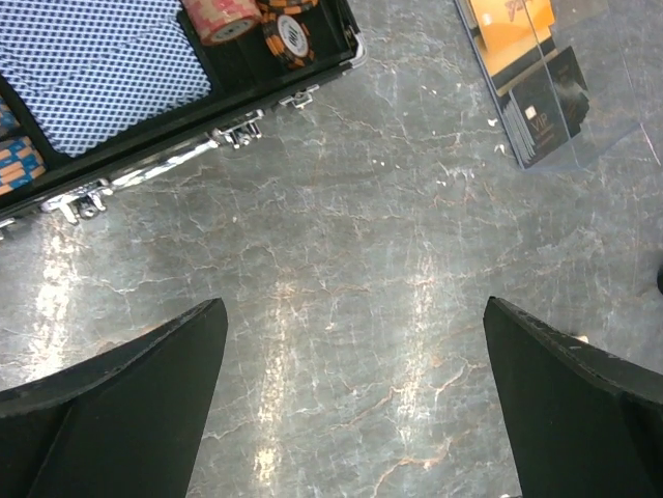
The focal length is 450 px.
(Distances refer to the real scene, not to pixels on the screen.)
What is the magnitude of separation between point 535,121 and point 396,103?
0.129m

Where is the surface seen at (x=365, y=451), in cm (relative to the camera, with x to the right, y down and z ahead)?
(2.8, 16.5, 36.1)

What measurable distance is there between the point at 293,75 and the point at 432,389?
27.5 centimetres

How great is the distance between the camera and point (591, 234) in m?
0.449

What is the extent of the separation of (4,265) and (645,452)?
0.997 feet

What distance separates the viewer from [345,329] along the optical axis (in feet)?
1.138

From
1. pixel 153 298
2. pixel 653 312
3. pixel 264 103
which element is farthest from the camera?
pixel 653 312

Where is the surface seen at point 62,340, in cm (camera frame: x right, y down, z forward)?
(-15.9, 5.4, 27.5)

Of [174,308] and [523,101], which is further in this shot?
[523,101]

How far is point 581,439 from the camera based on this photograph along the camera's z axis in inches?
3.20

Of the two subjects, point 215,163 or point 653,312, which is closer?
point 215,163

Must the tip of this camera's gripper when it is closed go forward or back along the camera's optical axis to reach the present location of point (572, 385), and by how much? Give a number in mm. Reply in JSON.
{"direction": "back", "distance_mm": 64}

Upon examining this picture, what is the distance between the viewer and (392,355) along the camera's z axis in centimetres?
36.5

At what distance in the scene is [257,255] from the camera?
316mm

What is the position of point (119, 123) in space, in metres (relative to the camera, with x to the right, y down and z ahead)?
(-0.115, -0.068, 0.250)

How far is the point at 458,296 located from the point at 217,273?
0.675 ft

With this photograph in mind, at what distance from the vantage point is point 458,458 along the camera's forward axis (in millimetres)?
401

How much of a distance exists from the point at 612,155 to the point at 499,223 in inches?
6.78

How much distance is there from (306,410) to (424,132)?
23.7cm

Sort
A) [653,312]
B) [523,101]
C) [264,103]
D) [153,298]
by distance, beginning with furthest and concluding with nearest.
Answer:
[653,312]
[523,101]
[153,298]
[264,103]

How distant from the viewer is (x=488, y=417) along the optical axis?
1.348 feet

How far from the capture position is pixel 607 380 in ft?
0.254

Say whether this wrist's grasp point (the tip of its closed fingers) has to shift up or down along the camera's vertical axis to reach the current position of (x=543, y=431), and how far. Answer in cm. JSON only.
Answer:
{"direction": "down", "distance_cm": 2.2}

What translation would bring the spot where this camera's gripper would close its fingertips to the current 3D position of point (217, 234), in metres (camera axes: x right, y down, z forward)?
(-0.084, -0.028, 0.156)

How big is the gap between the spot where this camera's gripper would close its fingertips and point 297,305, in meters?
0.185

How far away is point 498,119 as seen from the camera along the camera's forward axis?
15.43 inches

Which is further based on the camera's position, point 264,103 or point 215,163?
point 215,163
